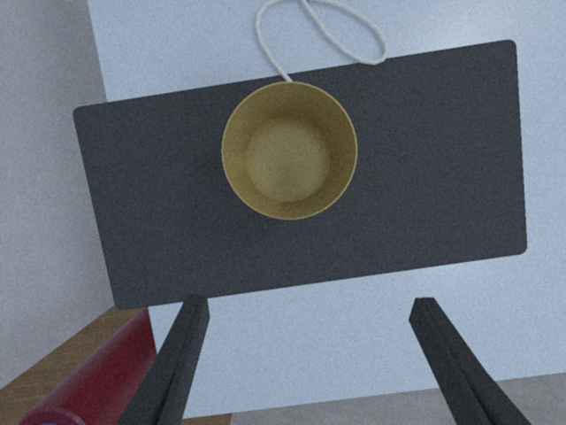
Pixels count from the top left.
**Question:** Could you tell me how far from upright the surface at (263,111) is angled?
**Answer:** 5°

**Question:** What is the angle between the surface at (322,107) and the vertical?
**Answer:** 2°

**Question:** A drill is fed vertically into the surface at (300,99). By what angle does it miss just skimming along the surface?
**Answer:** 3°

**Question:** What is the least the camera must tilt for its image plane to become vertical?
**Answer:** 83°

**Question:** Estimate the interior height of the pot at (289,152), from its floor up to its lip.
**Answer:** 8.7cm

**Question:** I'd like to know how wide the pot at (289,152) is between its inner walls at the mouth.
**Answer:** 10.0cm

